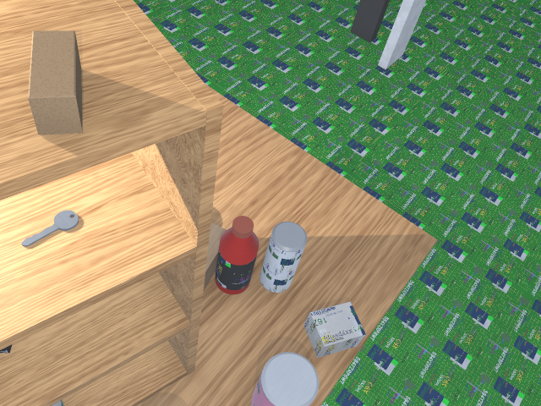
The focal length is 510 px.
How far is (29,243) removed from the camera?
44.1 centimetres

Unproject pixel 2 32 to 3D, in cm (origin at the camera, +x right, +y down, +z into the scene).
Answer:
(-18.4, -11.7, 35.3)

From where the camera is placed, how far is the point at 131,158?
51.8cm

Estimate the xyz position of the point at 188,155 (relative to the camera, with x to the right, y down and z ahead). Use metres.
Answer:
(-0.063, -0.037, 0.395)

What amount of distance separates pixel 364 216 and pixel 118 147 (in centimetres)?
70.9

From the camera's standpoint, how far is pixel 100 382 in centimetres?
70.0

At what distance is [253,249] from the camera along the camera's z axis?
0.745 m

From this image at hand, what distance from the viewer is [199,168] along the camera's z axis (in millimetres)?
388

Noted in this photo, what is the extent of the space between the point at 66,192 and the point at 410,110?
2.033 m

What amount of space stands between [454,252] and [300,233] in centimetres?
126.7

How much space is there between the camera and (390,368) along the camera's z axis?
1547 millimetres

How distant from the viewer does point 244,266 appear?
758 millimetres

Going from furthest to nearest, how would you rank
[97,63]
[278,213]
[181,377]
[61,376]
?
[278,213], [181,377], [61,376], [97,63]

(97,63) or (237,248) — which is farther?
(237,248)

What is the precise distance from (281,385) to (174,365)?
0.175 metres

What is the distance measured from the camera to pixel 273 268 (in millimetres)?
782

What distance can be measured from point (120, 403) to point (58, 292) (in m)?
0.332

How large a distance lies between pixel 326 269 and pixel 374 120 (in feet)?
4.790

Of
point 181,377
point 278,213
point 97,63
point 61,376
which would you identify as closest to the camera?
point 97,63

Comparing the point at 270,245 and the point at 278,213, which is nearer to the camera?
the point at 270,245

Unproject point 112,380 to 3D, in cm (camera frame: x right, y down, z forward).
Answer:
(-21.7, 24.3, 70.5)

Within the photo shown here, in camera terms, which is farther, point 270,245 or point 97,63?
point 270,245

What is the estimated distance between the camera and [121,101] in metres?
0.330
